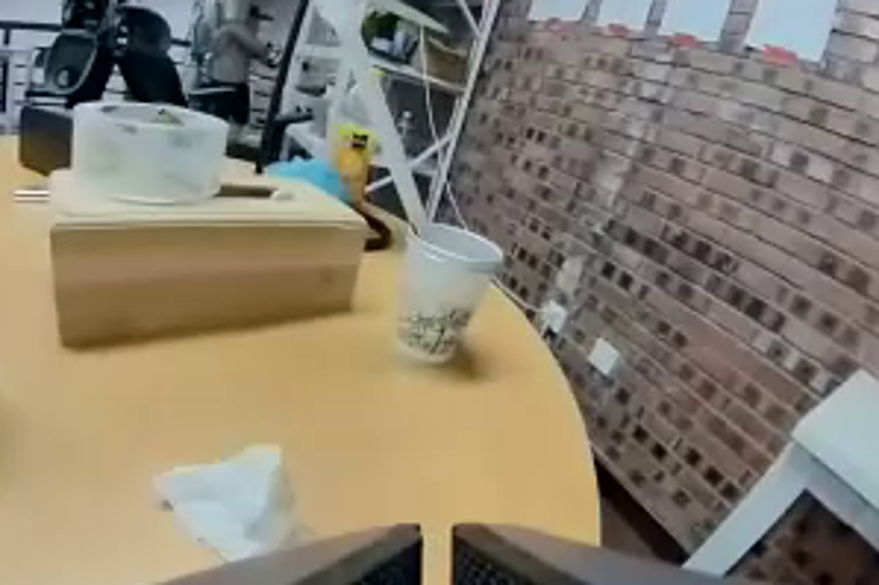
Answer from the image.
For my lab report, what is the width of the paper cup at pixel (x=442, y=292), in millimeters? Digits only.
62

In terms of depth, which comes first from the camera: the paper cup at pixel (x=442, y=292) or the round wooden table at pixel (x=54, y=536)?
round wooden table

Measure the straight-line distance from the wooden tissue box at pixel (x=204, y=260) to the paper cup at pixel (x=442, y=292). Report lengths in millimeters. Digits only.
170

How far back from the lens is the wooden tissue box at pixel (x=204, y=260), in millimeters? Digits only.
287

